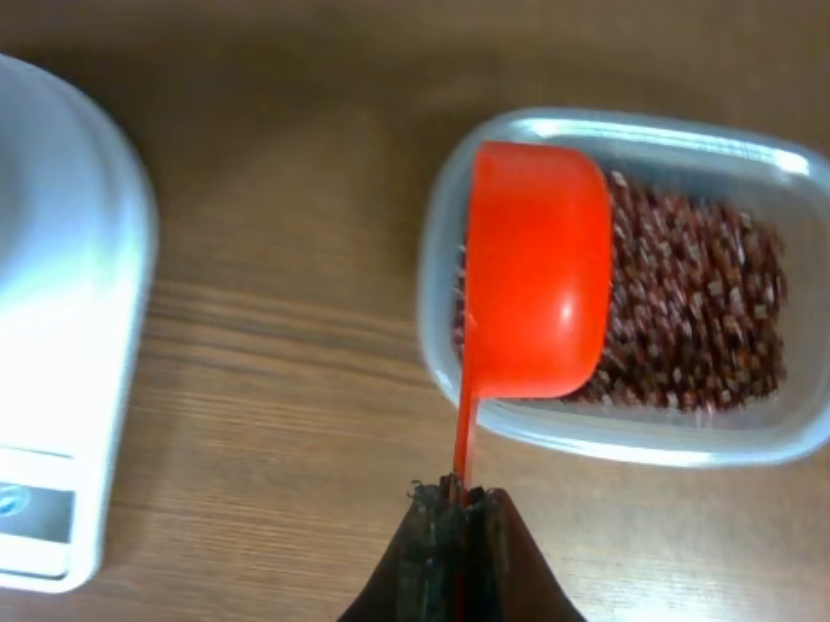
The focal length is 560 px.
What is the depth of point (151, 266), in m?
0.26
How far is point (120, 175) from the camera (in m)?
0.24
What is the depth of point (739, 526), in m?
0.27
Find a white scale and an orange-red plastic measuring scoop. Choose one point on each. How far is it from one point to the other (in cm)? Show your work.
White scale: at (40, 204), depth ≈ 22.1 cm
Orange-red plastic measuring scoop: at (540, 213), depth ≈ 10.4 cm
Offset across the image ≈ 18.6 cm
Depth offset = 22.1 − 10.4 = 11.7 cm
Total distance = √(offset across the image² + depth offset²) = √(18.6² + 11.7²) = 22.0 cm
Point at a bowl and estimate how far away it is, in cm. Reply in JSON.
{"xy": [744, 170], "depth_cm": 21.1}
